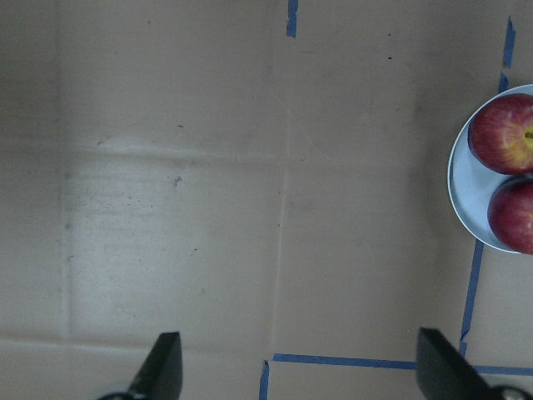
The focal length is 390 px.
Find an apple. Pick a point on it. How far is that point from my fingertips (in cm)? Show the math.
Where the fingertips would meet: at (297, 340), depth ≈ 16.0 cm
Apple: at (500, 129), depth ≈ 35.7 cm
Forward = object depth - fingertip depth = 35.7 - 16.0 = 19.7 cm
Right of the fingertips ≈ 20.4 cm
Down from the fingertips ≈ -12.4 cm
Total distance = sqrt(forward^2 + right^2 + down^2) = sqrt(19.7^2 + 20.4^2 + (-12.4)^2) = 31.0 cm
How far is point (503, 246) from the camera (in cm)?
42.2
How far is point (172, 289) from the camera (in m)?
0.449
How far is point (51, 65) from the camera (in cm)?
41.0
